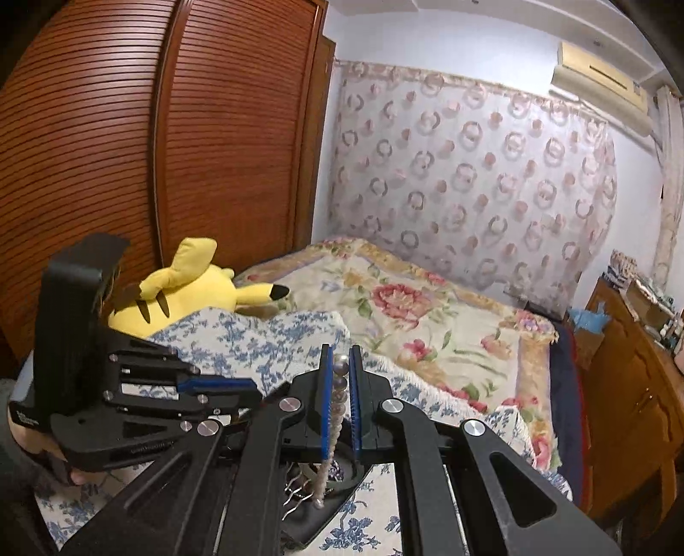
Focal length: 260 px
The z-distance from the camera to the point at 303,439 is 0.067 metres.
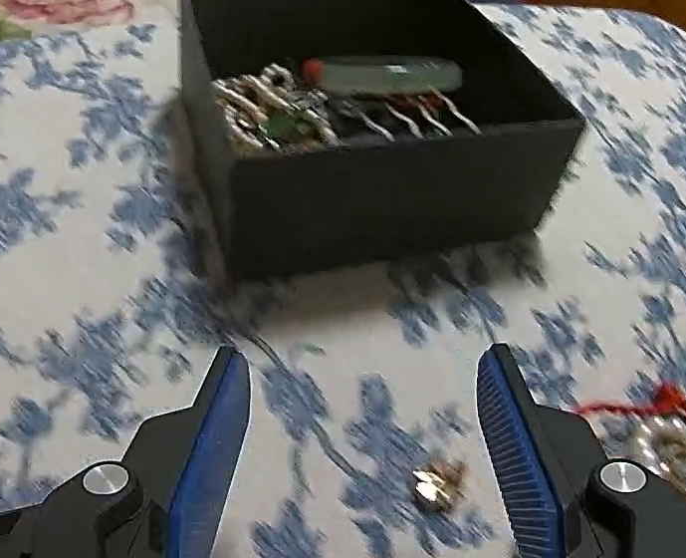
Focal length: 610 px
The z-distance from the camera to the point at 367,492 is 0.167 metres.
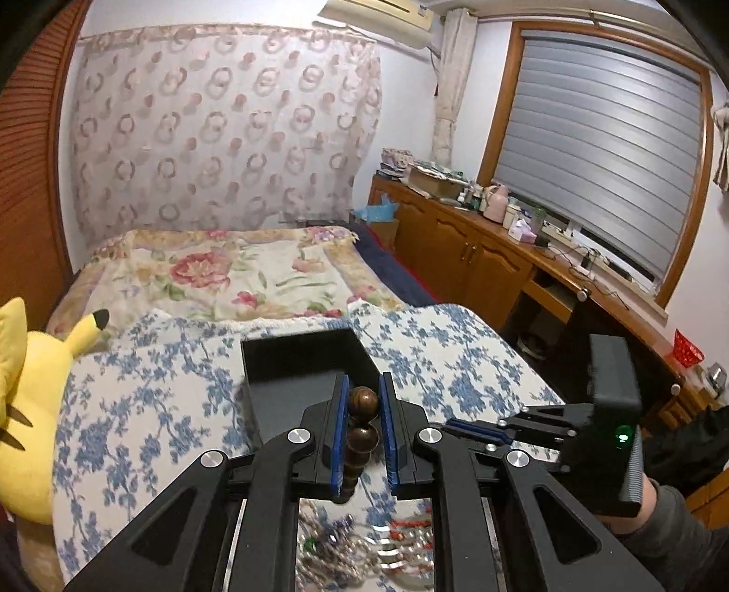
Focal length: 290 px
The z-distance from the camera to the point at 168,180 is 1.475 metres.
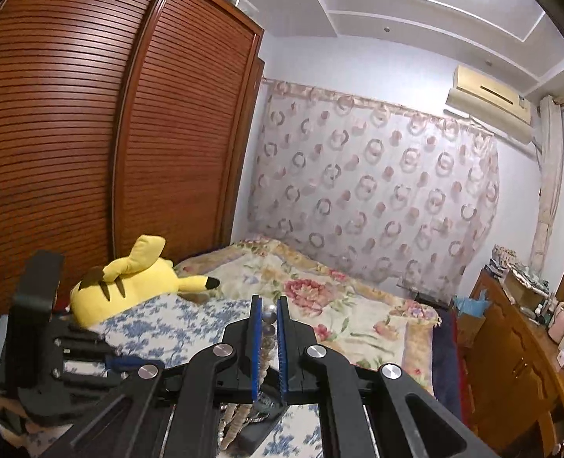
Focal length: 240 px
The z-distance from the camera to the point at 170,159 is 0.972 metres.
